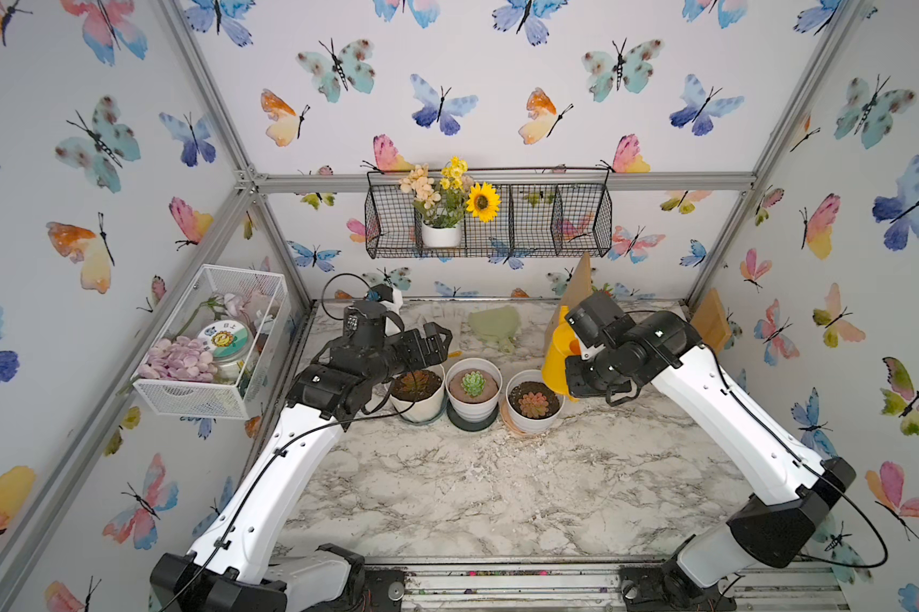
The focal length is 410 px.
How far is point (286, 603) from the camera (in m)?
0.449
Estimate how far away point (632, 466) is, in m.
0.913
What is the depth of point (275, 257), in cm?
107.9
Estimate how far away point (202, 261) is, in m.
0.756
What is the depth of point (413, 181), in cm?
84.8
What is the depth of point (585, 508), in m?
0.852
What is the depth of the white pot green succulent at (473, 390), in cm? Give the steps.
Edge pixels: (473, 357), (473, 422)
Real size ≈ 15.2 cm
Size in pixels = 422 - 357 = 65 px
Distance from the camera = focal length × real size / size in pixels = 410 × 15.2 / 65 = 95.9 cm
